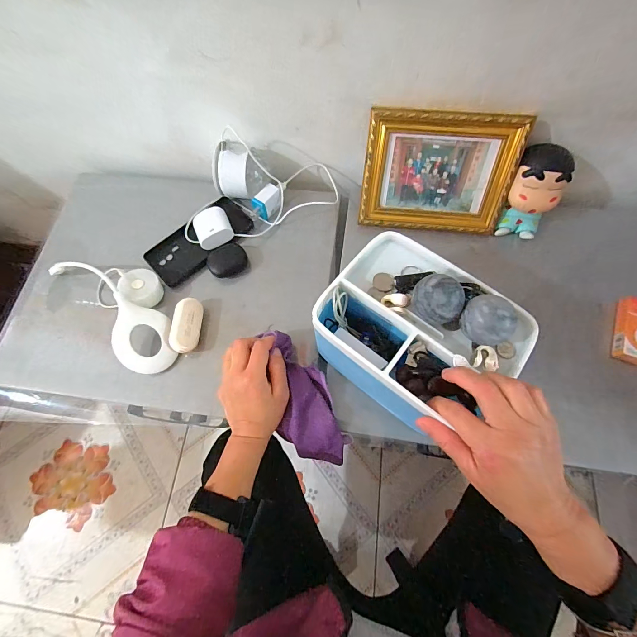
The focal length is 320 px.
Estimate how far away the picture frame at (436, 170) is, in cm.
46.2
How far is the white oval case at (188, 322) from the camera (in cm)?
45.7
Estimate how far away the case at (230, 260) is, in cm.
49.6
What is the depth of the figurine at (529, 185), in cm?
45.8
